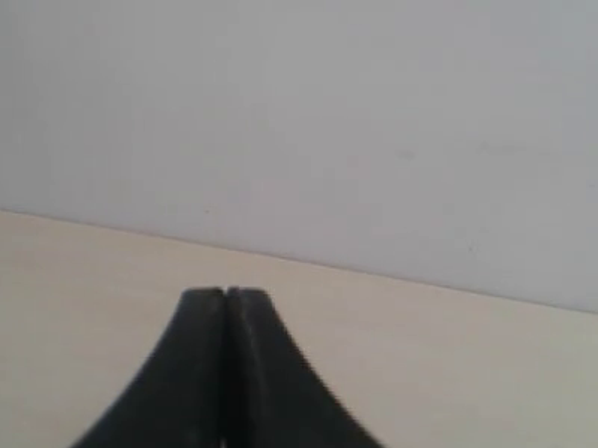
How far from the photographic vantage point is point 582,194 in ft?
2.13

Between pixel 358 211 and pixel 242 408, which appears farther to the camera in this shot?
pixel 358 211

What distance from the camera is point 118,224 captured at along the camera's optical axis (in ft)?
2.22

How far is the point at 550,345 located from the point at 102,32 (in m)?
0.45

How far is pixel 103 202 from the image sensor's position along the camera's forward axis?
0.67 meters

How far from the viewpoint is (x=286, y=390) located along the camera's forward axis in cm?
8.7

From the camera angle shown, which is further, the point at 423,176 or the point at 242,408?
the point at 423,176

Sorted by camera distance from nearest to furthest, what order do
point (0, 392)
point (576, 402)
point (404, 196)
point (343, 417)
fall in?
point (343, 417), point (0, 392), point (576, 402), point (404, 196)

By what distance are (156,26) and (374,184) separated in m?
0.23

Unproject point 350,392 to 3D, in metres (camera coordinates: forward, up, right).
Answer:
(0.526, -0.114, 0.034)

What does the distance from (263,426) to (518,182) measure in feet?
1.96

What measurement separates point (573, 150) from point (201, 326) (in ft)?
1.92

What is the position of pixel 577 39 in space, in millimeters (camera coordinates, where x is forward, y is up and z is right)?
(583, 143, 213)

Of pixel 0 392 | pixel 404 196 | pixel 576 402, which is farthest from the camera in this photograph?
pixel 404 196

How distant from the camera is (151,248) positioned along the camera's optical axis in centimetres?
65.9

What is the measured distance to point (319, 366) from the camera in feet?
1.79

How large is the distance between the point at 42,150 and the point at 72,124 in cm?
4.0

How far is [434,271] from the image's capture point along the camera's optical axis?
0.69 meters

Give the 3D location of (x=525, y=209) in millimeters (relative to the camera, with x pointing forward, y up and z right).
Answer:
(658, 14, 192)

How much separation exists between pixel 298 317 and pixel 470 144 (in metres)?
0.20

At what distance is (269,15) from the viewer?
577 millimetres

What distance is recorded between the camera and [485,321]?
25.90 inches

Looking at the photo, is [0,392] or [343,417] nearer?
[343,417]
